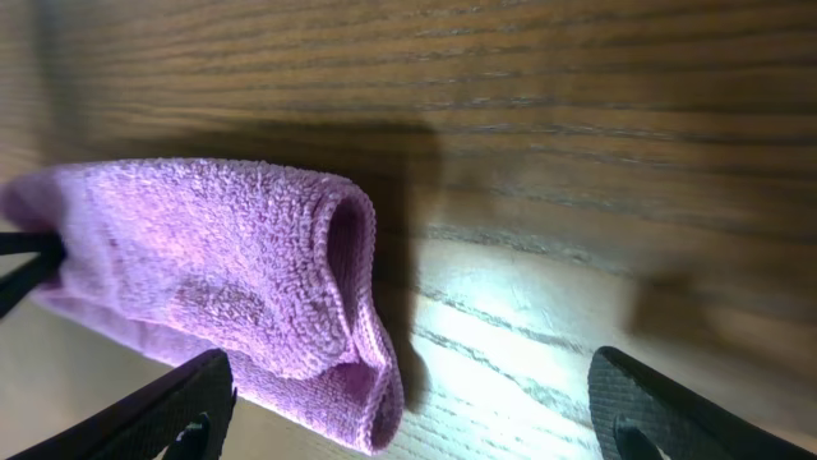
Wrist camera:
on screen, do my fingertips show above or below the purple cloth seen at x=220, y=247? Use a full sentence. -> The fingertips appear below the purple cloth seen at x=220, y=247 in the photo.
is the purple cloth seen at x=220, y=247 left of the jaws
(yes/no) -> Yes.
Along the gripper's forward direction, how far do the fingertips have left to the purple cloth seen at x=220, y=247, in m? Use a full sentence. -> Moving straight along its axis, the tool tip reaches the level of the purple cloth seen at x=220, y=247 after 0.062 m.
